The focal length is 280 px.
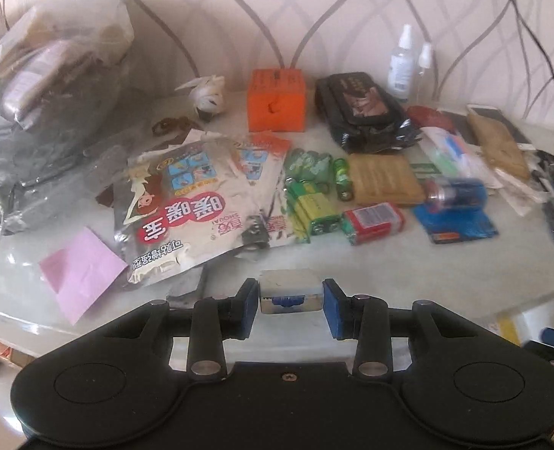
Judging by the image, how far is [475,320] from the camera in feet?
0.517

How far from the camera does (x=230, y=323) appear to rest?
0.093m

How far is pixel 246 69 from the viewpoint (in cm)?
37.8

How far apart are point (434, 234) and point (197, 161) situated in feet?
0.723

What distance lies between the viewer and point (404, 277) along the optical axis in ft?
0.613

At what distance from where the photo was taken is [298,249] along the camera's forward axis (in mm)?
204

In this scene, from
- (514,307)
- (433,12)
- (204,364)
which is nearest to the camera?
(204,364)

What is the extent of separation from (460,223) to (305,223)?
0.448ft

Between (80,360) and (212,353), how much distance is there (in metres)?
0.037

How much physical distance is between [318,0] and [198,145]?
0.266m

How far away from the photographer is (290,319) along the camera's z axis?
17.0 centimetres

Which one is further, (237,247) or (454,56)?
(454,56)

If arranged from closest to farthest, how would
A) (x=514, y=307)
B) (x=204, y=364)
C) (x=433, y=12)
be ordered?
(x=204, y=364) → (x=514, y=307) → (x=433, y=12)

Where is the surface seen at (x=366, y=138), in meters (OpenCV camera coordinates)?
(0.091, -0.089, 0.273)

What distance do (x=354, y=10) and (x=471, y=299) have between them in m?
0.390

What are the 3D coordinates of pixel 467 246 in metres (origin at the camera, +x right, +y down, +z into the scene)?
(0.158, 0.019, 0.200)

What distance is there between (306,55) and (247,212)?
0.292 meters

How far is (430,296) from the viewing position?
0.175 m

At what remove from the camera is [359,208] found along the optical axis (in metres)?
0.223

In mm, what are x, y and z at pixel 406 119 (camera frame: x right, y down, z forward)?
(146, -119, 282)

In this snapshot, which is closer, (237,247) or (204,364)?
(204,364)

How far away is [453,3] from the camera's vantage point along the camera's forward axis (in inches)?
10.90

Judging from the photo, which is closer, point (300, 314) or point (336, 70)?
point (300, 314)
